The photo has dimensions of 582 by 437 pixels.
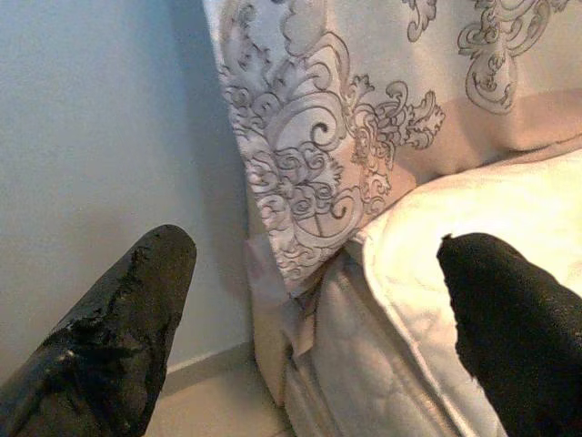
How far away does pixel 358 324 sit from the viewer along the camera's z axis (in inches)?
16.63

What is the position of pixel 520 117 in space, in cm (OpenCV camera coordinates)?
(31.5, -13.2, 50.0)

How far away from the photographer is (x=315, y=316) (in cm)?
49.5

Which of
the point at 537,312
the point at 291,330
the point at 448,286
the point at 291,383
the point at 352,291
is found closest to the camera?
the point at 537,312

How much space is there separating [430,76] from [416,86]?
2.0 cm

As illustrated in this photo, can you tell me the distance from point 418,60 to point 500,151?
0.24 meters

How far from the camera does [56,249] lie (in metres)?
0.49

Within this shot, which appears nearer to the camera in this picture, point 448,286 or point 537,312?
point 537,312

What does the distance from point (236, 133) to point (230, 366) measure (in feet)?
2.26

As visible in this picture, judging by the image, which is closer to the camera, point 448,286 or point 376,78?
point 448,286

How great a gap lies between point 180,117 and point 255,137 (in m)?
0.16

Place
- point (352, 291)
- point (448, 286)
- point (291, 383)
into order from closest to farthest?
point (448, 286) < point (352, 291) < point (291, 383)

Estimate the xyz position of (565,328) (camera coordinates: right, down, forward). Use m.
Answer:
(0.046, 0.019, 0.062)

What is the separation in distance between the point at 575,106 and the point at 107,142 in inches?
25.85

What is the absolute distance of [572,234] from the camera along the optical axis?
1.330 ft

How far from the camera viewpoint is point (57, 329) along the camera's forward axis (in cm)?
6.0

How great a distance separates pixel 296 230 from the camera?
1.253 feet

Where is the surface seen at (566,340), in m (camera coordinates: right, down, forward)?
(0.045, 0.020, 0.060)

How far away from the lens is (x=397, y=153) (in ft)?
1.36

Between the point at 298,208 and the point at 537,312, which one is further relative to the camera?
the point at 298,208

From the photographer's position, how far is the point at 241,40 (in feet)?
0.96

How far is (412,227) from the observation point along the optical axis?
410 millimetres

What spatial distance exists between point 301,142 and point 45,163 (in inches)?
11.71
